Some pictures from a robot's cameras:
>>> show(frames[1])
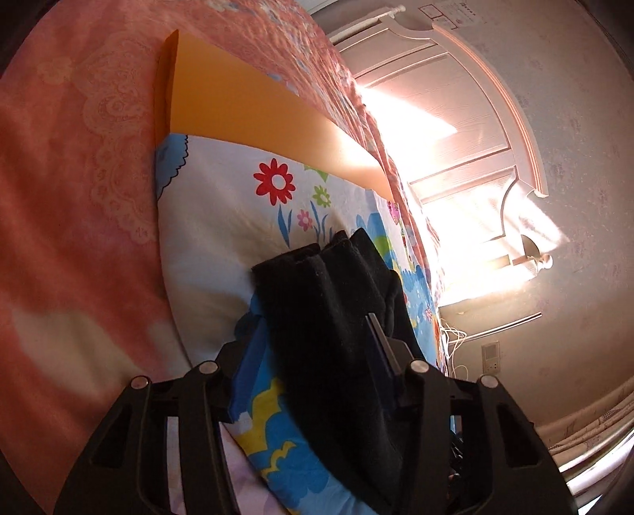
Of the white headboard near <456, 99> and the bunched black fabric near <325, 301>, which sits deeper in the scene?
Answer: The white headboard.
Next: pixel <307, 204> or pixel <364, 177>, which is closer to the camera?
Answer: Pixel <307, 204>.
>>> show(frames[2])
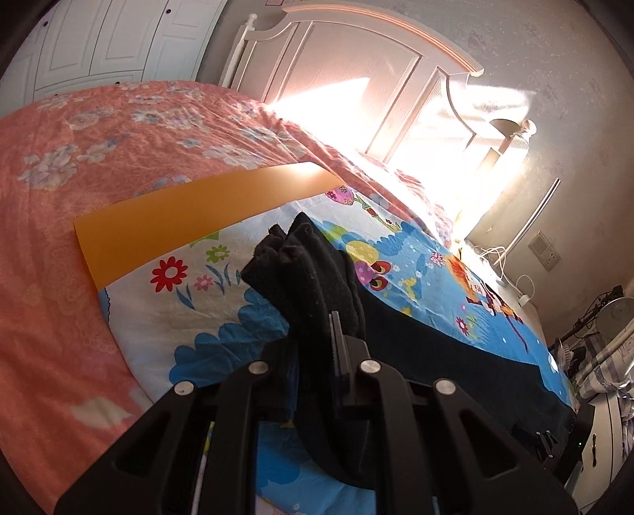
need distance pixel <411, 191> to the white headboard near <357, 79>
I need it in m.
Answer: Around 0.560 m.
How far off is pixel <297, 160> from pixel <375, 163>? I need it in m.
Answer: Around 0.290 m.
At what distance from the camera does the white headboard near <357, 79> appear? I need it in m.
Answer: Around 0.782 m.
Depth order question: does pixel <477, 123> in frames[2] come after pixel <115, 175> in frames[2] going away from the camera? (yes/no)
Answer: Yes.
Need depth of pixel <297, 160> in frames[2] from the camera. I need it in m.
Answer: Around 0.640 m.
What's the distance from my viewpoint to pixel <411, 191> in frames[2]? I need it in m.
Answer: Around 0.667 m.
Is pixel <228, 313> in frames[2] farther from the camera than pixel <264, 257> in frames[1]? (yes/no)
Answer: Yes.
